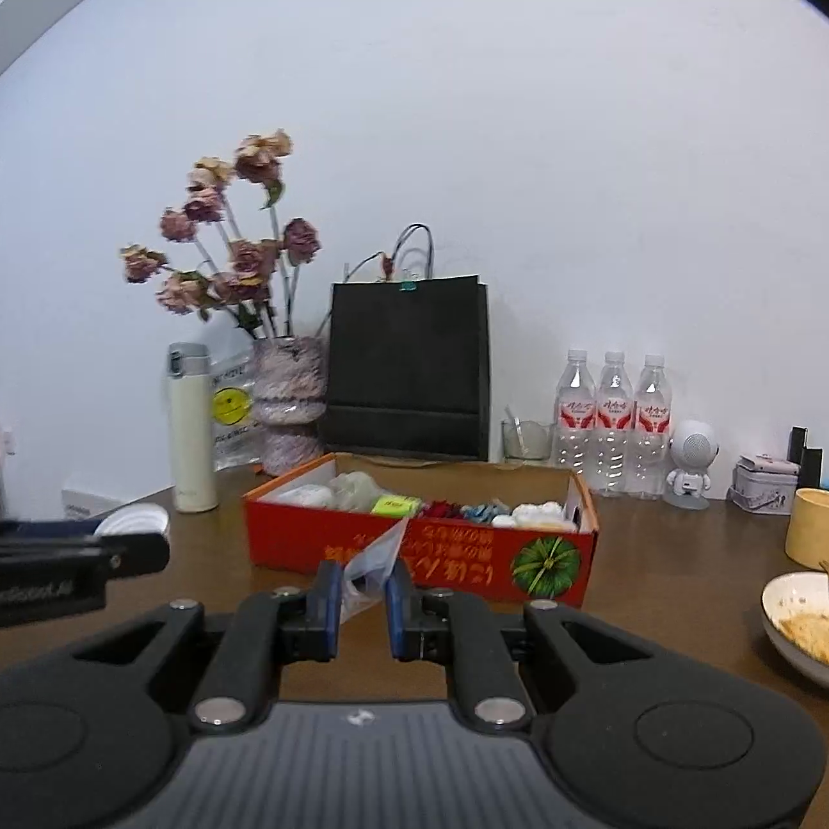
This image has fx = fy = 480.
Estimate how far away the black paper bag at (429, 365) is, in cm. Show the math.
Physical size ≈ 25.2 cm
Opposite edges: (328, 362), (489, 368)
Size in the image = √((489 − 328)² + (368 − 362)²) = 161 px
Distance = focal length × physical size ÷ size in the image = 480 × 25.2 ÷ 161 = 75.1 cm
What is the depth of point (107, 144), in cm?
97.9
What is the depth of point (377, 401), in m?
0.732
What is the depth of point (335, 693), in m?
0.276
